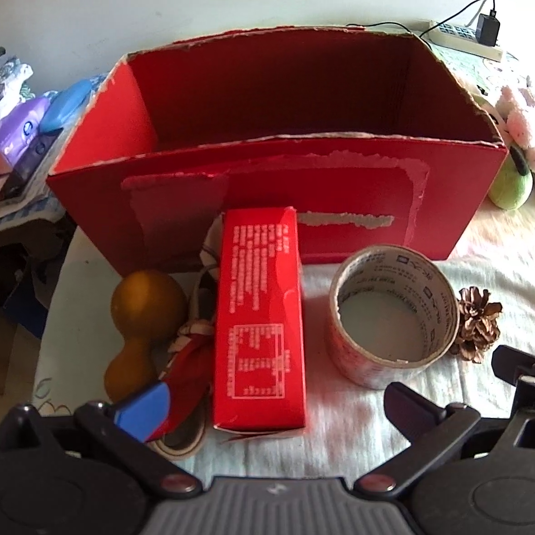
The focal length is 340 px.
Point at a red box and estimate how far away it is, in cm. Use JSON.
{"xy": [260, 390], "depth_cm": 15.9}
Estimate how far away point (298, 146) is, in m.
0.166
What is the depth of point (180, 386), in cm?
19.1
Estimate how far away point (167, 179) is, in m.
0.175
